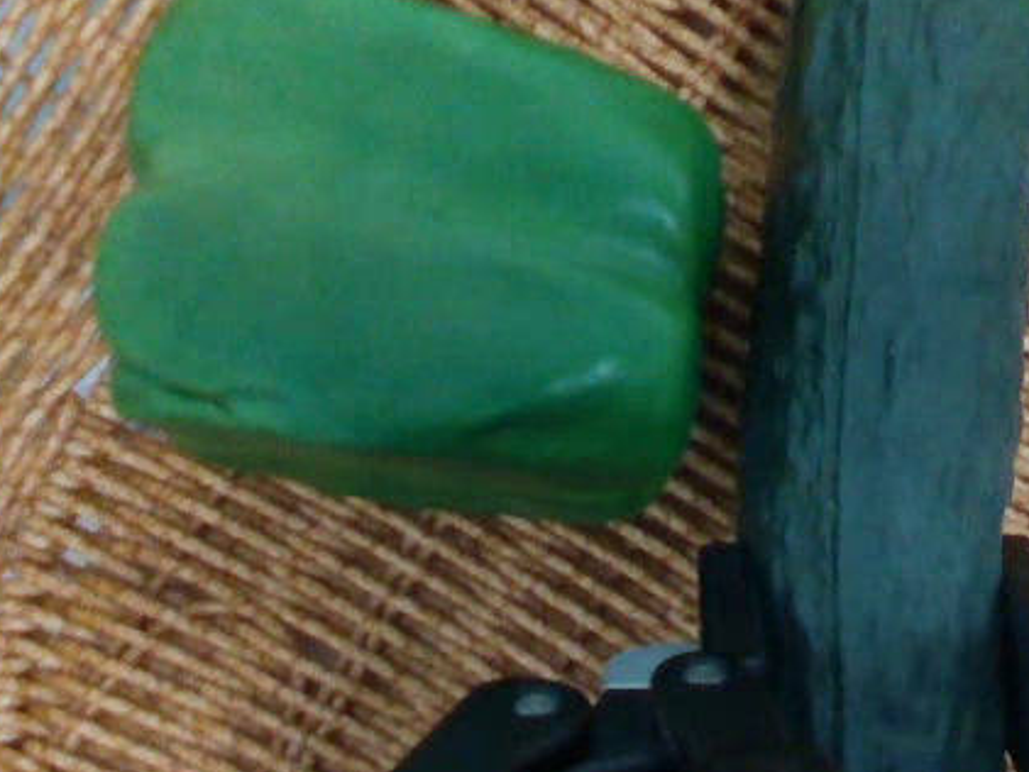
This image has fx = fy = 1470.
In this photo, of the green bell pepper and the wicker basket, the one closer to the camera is the green bell pepper.
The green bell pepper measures 7.6 cm across.
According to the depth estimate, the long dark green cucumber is 17.6 cm from the camera.
